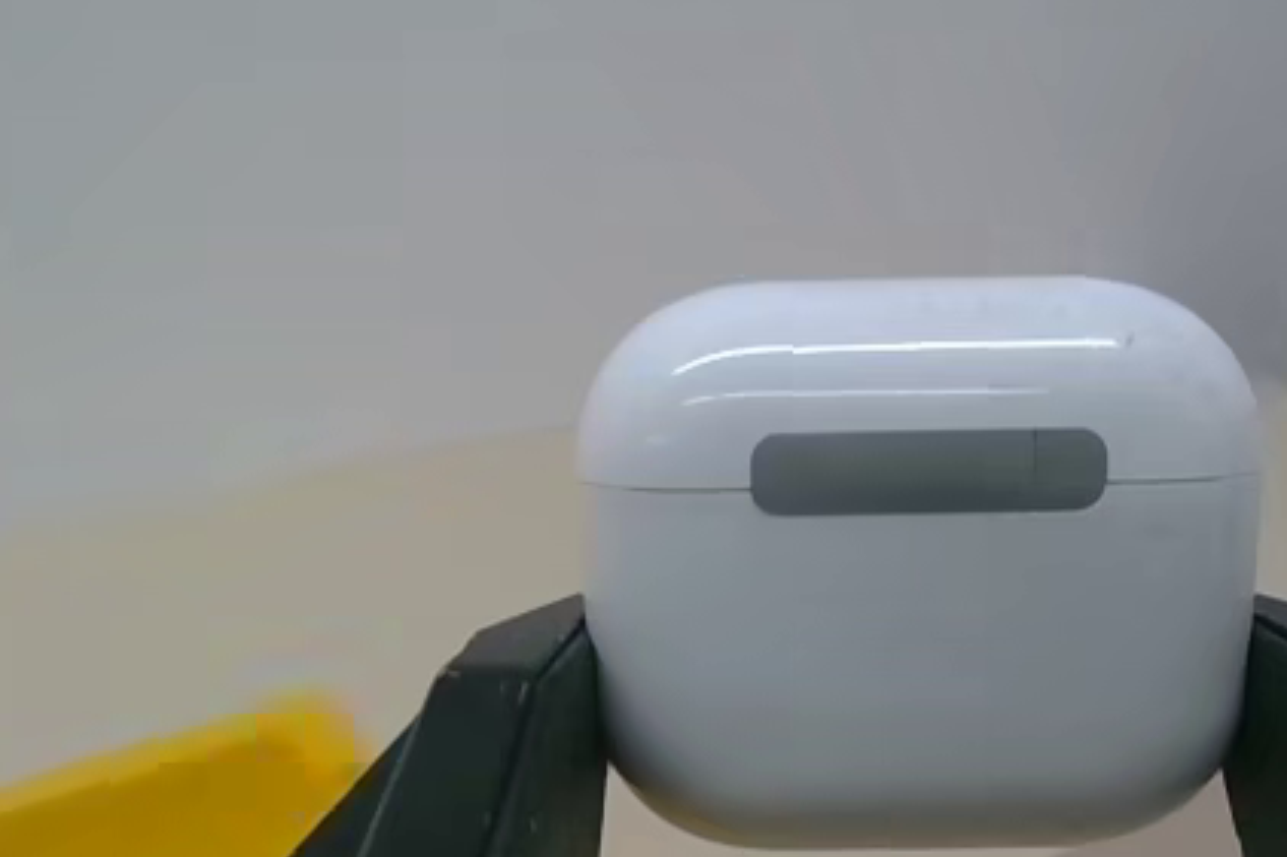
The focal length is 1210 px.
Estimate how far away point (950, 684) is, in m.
0.09
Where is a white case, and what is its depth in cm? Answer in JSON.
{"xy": [919, 590], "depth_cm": 8.4}
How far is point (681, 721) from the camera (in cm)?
8.7
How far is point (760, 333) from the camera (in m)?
0.08
